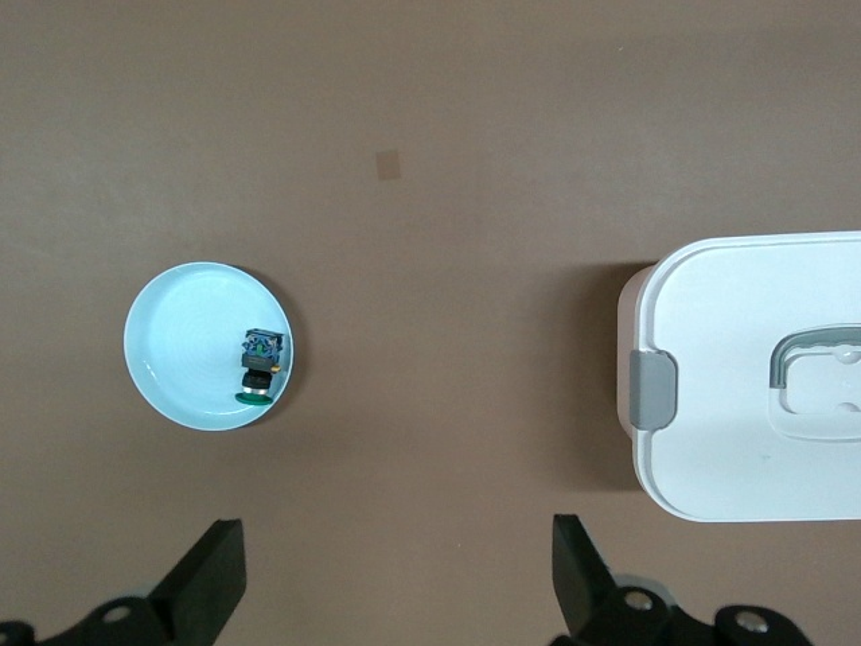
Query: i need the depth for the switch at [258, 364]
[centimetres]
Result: The switch at [258, 364] is at a depth of 54.5 centimetres.
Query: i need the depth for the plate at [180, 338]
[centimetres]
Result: The plate at [180, 338] is at a depth of 57.8 centimetres.
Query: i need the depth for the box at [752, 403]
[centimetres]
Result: The box at [752, 403] is at a depth of 41.9 centimetres.
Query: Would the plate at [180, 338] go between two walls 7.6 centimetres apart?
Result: no
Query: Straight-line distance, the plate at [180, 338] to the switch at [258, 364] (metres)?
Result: The plate at [180, 338] and the switch at [258, 364] sit about 0.107 metres from each other.
